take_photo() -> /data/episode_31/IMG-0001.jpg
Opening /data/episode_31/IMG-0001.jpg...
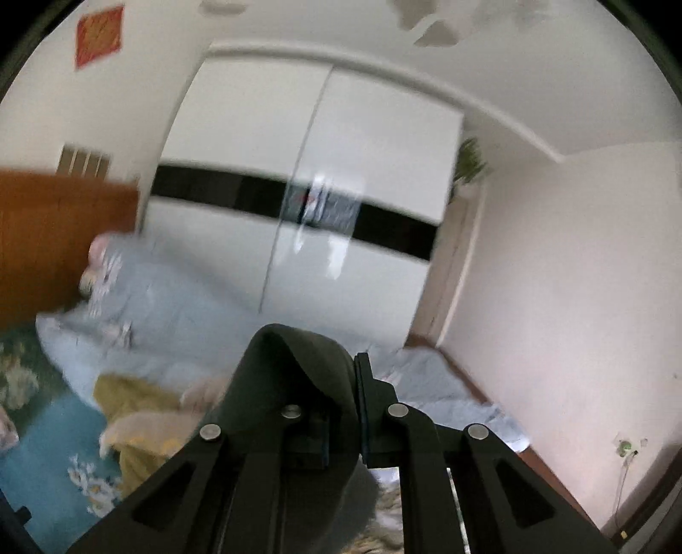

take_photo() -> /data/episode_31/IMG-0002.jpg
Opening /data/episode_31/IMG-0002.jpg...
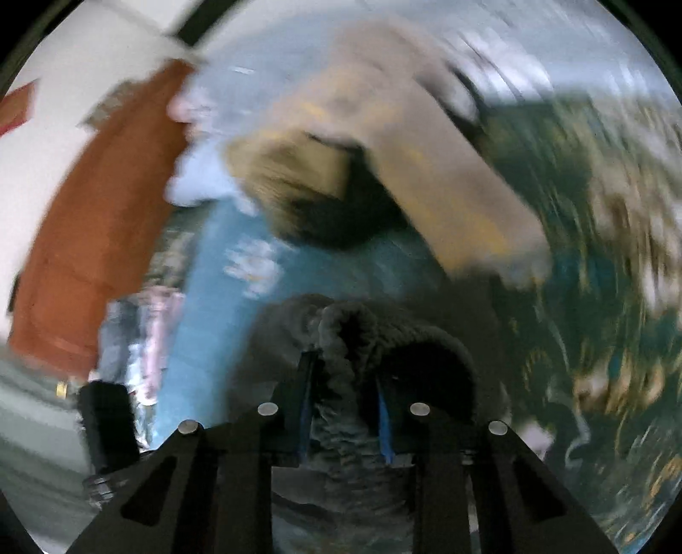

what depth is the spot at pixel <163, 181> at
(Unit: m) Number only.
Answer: 0.93
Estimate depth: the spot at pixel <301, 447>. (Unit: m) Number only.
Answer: 0.07
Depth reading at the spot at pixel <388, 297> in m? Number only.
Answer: 0.25
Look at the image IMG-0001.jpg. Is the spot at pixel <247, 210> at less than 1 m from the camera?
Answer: no
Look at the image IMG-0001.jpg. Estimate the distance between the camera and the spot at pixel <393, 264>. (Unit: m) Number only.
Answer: 1.72
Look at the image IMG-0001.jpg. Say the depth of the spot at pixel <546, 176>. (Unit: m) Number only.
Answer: 1.72
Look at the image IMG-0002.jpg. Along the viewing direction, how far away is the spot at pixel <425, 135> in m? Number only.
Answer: 0.22
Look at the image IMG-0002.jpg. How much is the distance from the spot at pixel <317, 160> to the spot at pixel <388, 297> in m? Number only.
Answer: 0.18
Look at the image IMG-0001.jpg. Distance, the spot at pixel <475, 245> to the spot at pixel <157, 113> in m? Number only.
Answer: 3.35
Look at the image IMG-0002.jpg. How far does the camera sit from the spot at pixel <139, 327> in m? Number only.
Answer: 0.46
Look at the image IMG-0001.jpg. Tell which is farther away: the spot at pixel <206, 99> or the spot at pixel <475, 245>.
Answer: spot at pixel <475, 245>
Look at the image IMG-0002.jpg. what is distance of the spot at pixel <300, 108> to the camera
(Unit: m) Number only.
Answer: 0.29
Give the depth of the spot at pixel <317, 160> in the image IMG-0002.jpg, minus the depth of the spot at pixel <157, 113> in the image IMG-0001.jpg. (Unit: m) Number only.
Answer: -0.87
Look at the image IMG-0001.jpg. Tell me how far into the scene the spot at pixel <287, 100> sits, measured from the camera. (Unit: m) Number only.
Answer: 1.38
